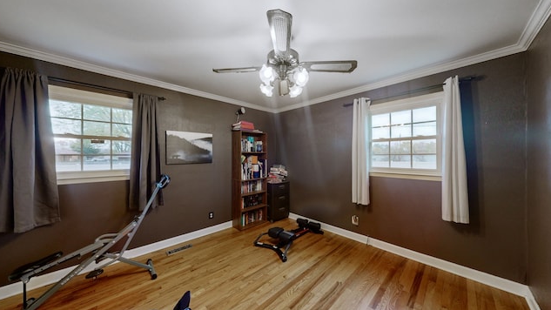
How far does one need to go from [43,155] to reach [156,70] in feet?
4.82

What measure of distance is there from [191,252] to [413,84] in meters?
3.78

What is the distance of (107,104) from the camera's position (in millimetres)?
2389

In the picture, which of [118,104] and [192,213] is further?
[192,213]

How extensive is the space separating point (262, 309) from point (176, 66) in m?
2.77

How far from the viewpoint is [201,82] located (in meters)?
2.75

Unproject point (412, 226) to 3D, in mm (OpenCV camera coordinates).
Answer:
(1814, 950, 2435)

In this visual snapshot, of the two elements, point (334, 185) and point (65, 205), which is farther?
point (334, 185)

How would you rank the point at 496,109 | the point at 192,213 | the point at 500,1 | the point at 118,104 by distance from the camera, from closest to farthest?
the point at 500,1
the point at 496,109
the point at 118,104
the point at 192,213

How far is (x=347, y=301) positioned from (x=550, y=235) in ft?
5.37

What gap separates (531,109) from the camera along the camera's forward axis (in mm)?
1672

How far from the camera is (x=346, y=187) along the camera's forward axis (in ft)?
10.2

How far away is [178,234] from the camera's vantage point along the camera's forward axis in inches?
114

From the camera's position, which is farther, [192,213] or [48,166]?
[192,213]

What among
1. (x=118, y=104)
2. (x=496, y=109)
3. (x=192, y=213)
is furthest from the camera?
(x=192, y=213)

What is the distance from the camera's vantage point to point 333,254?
255 centimetres

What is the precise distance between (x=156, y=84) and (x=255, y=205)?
8.51ft

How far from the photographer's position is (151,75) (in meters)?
2.52

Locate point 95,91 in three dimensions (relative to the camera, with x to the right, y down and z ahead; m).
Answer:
(-2.21, -0.78, 2.28)

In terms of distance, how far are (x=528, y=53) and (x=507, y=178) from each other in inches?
46.8

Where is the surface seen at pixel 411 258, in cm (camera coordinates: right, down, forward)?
(179, 136, 242)

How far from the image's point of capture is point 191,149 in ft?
9.95

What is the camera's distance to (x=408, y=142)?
2.51m
